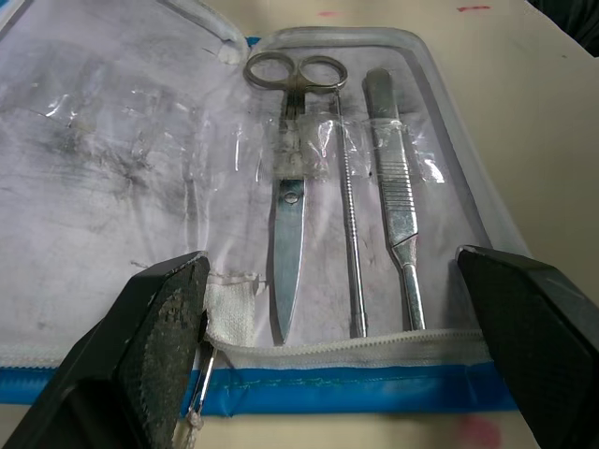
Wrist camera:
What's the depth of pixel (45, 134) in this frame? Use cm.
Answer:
11.0
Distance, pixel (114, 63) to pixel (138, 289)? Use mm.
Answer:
104
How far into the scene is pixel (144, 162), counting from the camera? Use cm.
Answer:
11.5
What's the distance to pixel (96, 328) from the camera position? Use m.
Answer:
0.062
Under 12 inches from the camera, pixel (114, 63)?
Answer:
yes
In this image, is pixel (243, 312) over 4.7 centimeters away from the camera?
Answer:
yes
